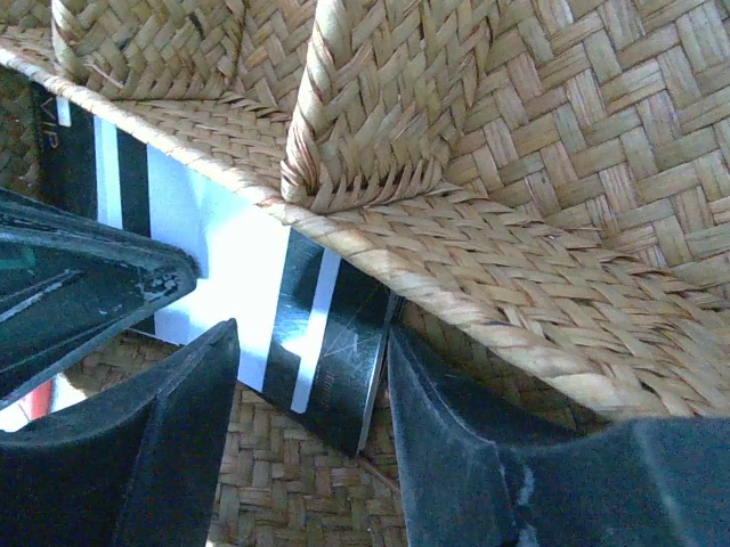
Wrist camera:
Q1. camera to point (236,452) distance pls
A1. Roughly 16.1 cm.

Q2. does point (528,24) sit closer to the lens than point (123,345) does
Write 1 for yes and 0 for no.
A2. 1

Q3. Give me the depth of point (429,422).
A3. Roughly 8.2 cm.

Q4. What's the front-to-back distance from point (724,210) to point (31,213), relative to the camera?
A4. Roughly 3.1 cm.

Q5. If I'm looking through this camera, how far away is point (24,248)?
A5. Roughly 13.4 cm.

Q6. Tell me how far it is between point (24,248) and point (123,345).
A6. Roughly 6.8 cm.

